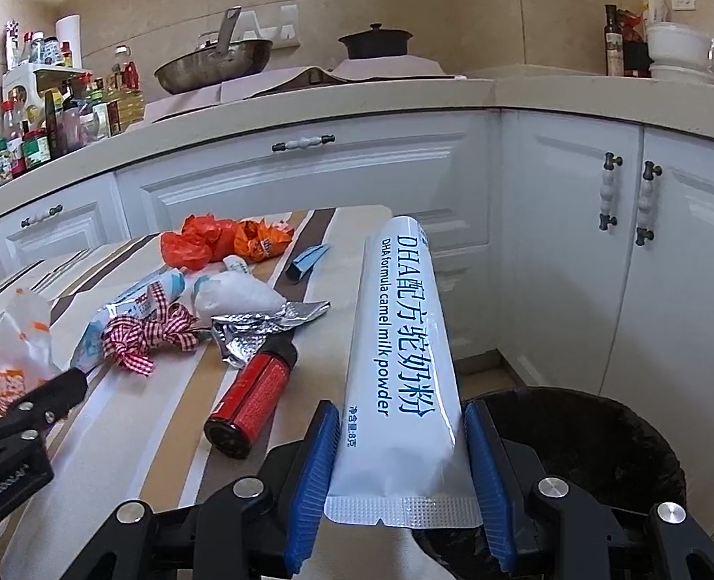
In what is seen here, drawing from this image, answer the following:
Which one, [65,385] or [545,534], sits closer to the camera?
[545,534]

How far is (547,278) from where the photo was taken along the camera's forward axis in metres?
0.729

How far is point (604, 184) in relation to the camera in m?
0.480

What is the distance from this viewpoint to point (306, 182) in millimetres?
766

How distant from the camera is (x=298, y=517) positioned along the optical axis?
0.240ft

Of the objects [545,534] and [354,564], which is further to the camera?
[354,564]

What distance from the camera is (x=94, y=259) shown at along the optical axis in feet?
1.701

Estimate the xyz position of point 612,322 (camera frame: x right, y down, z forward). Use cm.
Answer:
(40.9, 4.9, 55.3)

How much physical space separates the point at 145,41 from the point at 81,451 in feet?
4.419

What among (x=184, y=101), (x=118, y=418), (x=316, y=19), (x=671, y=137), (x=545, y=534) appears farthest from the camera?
(x=316, y=19)

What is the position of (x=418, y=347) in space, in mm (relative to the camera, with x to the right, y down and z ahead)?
(19, 18, 127)

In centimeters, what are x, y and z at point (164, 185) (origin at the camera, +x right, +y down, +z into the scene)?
(-38.3, -20.7, 71.5)

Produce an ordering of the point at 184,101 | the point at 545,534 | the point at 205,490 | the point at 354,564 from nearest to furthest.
the point at 545,534
the point at 354,564
the point at 205,490
the point at 184,101

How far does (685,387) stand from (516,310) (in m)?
0.504

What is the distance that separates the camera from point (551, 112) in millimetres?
593

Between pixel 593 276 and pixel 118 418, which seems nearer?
pixel 118 418

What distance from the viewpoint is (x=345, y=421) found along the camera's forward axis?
11.2 centimetres

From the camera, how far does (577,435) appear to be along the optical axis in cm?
38.6

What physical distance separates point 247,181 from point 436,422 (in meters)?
0.723

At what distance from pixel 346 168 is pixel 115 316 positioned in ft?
1.944

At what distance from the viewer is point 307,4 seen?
1.051 m

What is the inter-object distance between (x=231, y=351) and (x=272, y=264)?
0.159 m

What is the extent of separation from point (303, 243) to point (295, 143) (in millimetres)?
371
